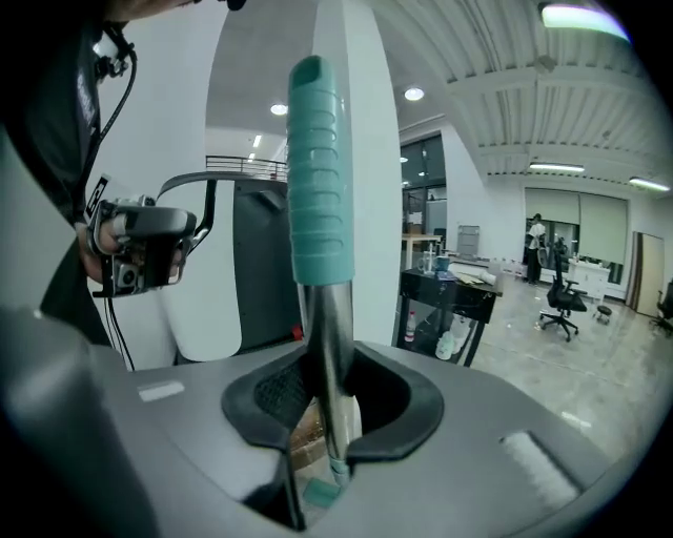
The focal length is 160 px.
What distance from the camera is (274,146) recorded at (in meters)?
5.749

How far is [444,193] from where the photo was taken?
4725 millimetres

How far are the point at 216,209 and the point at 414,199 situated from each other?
21.906 feet

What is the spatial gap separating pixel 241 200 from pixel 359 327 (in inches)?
25.12

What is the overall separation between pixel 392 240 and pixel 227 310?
683 mm

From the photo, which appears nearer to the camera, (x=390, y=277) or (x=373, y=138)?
(x=373, y=138)

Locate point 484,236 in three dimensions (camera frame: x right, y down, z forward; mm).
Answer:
(4284, -758, 3642)

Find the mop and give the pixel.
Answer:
(314,178)

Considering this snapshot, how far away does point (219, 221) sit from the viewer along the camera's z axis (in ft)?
1.715

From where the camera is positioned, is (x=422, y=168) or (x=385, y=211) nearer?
(x=385, y=211)

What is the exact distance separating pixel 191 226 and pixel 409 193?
7.046 meters

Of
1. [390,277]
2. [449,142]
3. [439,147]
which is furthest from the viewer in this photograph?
[439,147]

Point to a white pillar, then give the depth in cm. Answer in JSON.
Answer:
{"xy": [358, 158], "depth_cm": 33.3}

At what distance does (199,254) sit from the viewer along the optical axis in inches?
19.49

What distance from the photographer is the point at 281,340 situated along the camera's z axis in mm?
721

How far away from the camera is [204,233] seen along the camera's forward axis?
497 millimetres

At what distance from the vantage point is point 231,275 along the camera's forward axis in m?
0.571

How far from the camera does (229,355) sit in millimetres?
573

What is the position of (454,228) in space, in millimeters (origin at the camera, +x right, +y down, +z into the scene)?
(3721, -1091, 4327)
